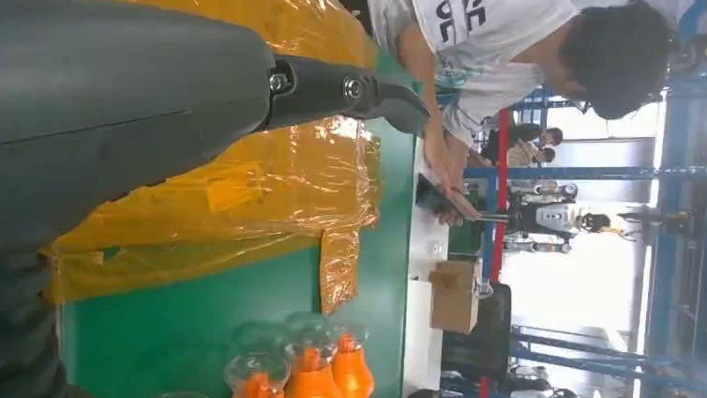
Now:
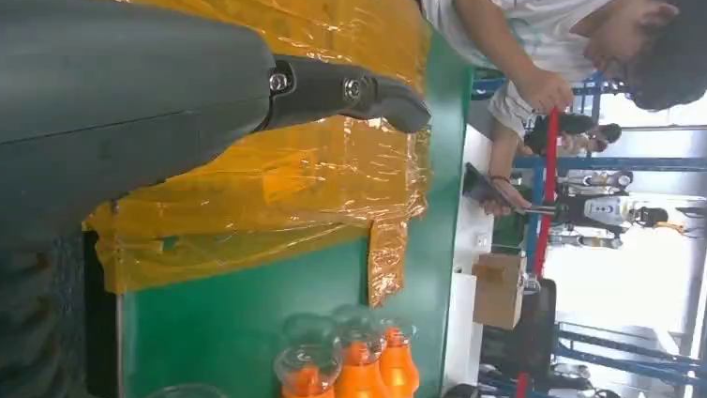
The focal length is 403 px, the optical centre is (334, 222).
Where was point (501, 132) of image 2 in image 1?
[452, 143]
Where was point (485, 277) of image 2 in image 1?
[441, 283]
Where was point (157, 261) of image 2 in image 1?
[97, 271]
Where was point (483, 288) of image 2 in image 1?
[440, 294]
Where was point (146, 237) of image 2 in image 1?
[86, 247]
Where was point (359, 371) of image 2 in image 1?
[312, 376]
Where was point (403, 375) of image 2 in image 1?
[357, 379]
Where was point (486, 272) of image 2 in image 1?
[441, 279]
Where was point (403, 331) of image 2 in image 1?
[356, 337]
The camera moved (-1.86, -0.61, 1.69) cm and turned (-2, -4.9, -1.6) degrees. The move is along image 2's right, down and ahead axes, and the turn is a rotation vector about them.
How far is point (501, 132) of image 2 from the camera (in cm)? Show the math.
In image 1: (452, 143)
Lens distortion: small
Corrected for the turn = (452, 143) rotated by (2, 4.9, 1.6) degrees = (494, 130)
Parallax in x = 494 - 501 = -7 px, too small to triangulate
Depth by eye ≈ 111.7 cm
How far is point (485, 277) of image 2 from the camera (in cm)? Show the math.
In image 1: (441, 283)
Lens distortion: small
Corrected for the turn = (441, 283) rotated by (2, 4.9, 1.6) degrees = (477, 274)
Parallax in x = 477 - 485 = -8 px, too small to triangulate
Depth by eye ≈ 118.9 cm
